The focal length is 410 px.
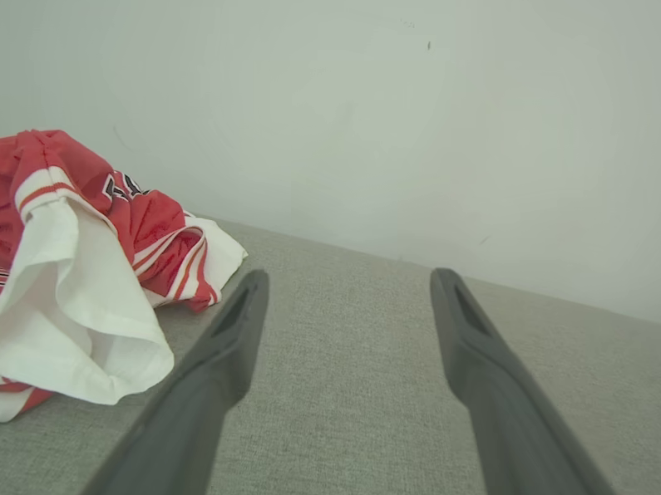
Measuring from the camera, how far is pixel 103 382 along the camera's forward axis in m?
0.204

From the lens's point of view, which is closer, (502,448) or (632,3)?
(502,448)

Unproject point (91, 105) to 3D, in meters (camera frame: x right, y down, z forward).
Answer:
(-0.342, -0.204, 0.586)

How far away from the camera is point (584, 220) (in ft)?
2.033

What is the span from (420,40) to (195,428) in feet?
1.910

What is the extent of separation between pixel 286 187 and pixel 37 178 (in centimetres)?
42.3

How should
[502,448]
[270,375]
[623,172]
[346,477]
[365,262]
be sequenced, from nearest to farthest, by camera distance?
[502,448] → [346,477] → [270,375] → [365,262] → [623,172]

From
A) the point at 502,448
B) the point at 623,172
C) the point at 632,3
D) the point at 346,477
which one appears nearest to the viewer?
the point at 502,448

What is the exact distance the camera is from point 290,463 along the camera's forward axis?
0.216m

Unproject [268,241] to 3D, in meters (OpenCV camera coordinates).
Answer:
(-0.069, -0.006, 0.449)

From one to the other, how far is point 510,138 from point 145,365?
0.561 m

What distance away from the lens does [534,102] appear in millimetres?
560

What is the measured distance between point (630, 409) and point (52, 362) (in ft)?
1.391

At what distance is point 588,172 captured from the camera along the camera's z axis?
1.941 ft

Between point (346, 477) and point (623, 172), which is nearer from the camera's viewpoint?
point (346, 477)

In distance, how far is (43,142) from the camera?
222 mm

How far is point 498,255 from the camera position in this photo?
2.129 ft

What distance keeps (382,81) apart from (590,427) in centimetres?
47.6

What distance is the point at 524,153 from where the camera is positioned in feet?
1.923

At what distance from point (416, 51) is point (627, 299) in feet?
1.821

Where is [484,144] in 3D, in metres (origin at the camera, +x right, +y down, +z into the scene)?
(0.227, -0.151, 0.584)

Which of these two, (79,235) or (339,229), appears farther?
(339,229)

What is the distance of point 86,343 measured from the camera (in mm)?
218
